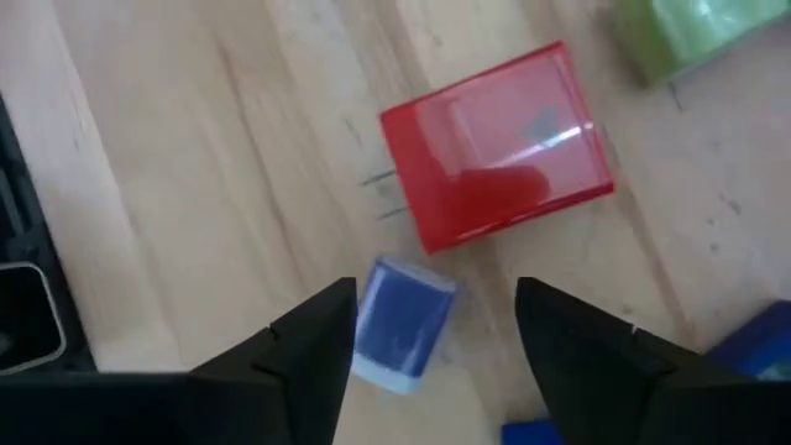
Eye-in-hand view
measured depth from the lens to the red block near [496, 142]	10.6 centimeters.
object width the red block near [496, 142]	5.1 centimeters.
